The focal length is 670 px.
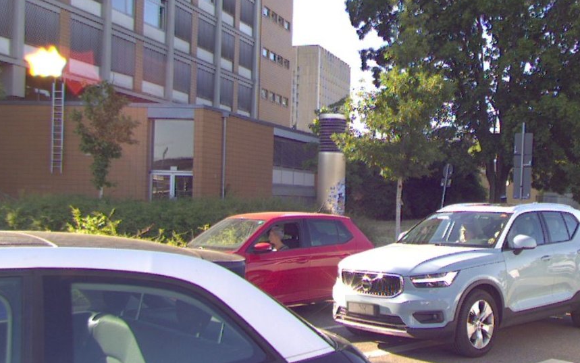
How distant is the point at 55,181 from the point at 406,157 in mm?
18581

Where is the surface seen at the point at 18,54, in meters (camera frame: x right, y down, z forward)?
(-13.32, -6.00, 34.34)

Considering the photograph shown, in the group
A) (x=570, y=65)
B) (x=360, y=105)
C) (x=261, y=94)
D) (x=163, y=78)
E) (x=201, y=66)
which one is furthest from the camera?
(x=261, y=94)

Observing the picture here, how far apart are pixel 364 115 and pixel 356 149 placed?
795 mm

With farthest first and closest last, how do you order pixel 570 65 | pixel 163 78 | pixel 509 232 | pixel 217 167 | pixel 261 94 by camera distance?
pixel 261 94
pixel 163 78
pixel 570 65
pixel 217 167
pixel 509 232

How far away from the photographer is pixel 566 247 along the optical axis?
821 centimetres

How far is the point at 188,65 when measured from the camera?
49785 millimetres

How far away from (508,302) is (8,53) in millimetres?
32263

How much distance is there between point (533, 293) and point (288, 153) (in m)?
27.9

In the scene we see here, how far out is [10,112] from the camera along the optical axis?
30.2 m

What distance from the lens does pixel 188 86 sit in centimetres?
4983

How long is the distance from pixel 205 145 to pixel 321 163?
6961 millimetres

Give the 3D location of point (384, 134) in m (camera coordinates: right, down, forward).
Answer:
(2.20, -1.05, 15.43)

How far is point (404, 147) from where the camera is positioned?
51.2 ft

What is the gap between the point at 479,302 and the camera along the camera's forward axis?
6956 millimetres

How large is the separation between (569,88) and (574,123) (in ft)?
14.6

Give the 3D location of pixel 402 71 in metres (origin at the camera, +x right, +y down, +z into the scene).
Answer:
(2.52, -2.33, 14.79)

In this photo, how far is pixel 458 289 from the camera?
6724mm

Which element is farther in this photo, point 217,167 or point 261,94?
point 261,94

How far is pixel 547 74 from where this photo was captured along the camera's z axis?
110ft

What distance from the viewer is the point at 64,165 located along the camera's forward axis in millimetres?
29318

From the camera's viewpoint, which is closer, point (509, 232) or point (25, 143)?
point (509, 232)

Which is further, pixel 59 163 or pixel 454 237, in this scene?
pixel 59 163
